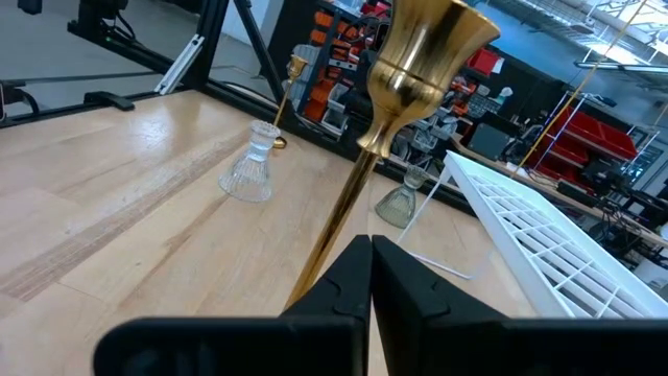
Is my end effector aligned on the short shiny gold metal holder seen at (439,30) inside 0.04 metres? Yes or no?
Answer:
no
